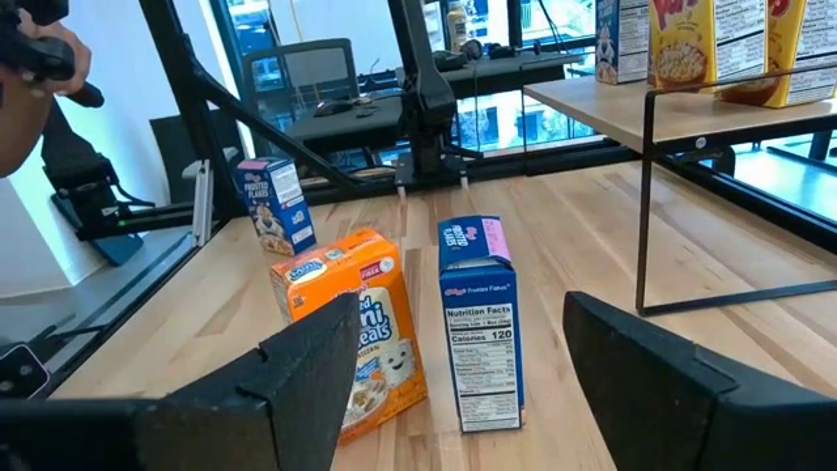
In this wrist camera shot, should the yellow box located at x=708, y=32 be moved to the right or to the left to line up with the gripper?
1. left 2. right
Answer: 1. left
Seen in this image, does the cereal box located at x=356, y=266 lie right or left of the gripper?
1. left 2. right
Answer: 1. left
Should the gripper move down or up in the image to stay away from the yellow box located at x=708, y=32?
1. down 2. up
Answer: 1. down
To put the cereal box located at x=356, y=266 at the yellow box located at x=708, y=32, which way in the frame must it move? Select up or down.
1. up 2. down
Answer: 1. up
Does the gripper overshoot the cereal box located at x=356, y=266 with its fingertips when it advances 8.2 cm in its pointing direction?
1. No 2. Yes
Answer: 1. No
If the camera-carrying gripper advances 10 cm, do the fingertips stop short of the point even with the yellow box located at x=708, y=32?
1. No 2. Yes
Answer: 2. Yes
